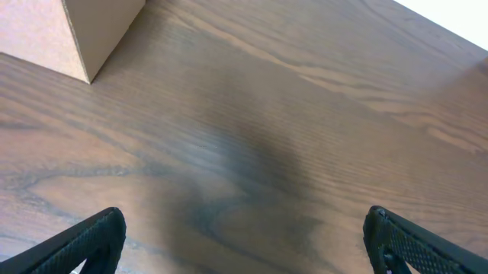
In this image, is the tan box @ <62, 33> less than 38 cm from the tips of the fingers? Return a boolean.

True

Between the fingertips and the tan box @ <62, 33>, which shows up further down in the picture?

The fingertips

